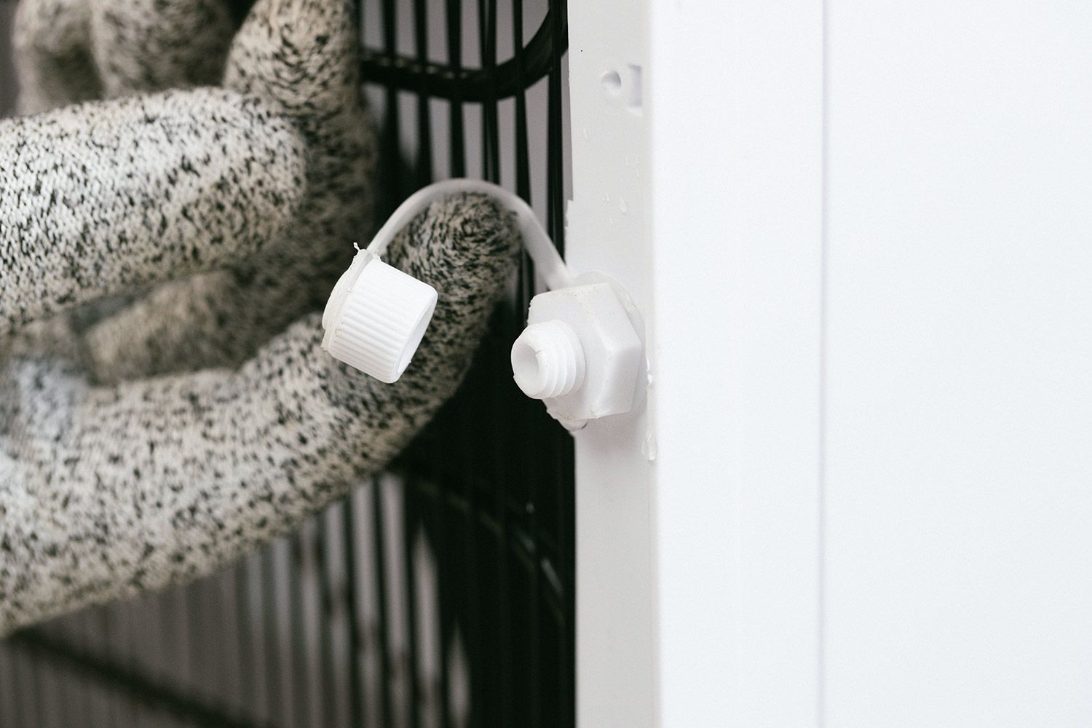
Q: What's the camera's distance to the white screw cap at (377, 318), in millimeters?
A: Maybe 335 mm.
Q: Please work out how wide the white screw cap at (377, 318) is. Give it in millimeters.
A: 22 mm wide.
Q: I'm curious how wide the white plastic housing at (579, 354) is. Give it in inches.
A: I'd estimate 1.0 in.
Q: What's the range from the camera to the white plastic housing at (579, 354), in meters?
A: Looks like 0.327 m.
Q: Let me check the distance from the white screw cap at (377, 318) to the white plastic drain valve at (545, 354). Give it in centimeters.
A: Roughly 3.6 cm.
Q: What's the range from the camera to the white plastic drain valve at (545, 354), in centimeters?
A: The camera is 32.5 cm from the white plastic drain valve at (545, 354).
